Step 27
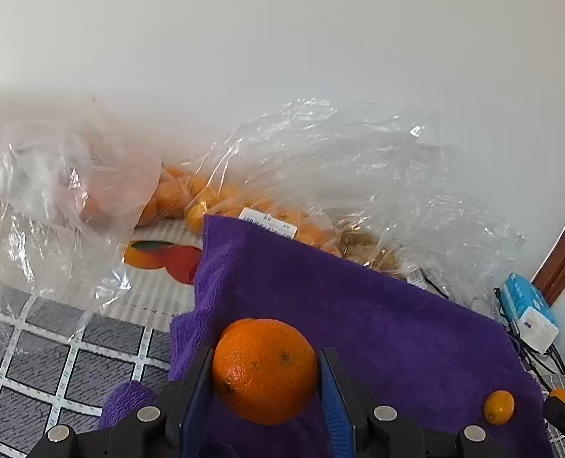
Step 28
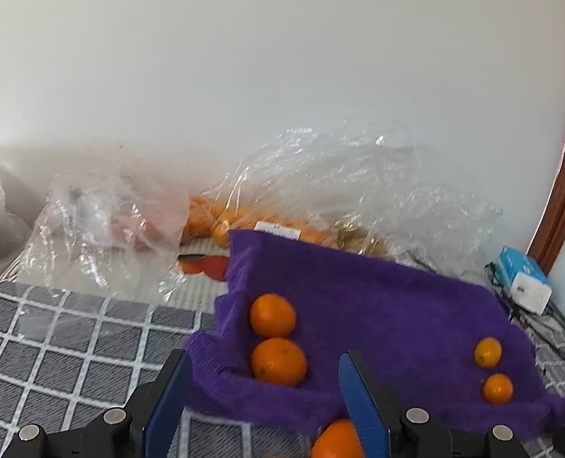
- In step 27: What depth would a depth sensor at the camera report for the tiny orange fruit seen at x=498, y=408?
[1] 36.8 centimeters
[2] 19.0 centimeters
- 2
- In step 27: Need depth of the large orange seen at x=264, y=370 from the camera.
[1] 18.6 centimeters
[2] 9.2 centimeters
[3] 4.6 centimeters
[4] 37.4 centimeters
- 2
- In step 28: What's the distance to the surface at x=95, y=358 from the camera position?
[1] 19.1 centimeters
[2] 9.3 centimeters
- 1
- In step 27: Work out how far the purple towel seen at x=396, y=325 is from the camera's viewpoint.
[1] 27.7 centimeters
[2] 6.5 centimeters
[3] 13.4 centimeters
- 1
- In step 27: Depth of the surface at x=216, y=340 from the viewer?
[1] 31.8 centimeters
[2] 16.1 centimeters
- 2
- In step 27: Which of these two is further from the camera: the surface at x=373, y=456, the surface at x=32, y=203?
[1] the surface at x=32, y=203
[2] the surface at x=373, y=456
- 1
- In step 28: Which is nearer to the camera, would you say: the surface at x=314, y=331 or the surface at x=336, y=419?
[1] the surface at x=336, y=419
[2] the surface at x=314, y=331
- 1
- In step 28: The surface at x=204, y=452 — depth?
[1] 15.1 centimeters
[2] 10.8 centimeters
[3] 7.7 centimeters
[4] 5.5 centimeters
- 1
